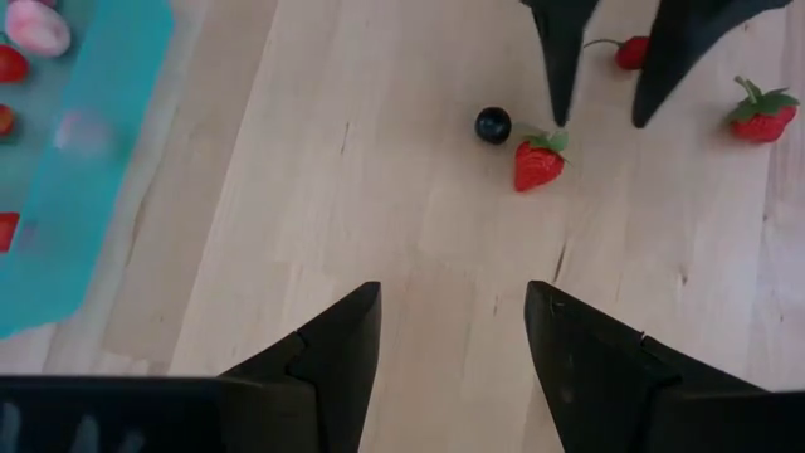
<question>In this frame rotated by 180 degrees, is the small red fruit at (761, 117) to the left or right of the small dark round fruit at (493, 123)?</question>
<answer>left</answer>
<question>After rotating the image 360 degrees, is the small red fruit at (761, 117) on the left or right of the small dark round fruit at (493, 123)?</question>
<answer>right</answer>
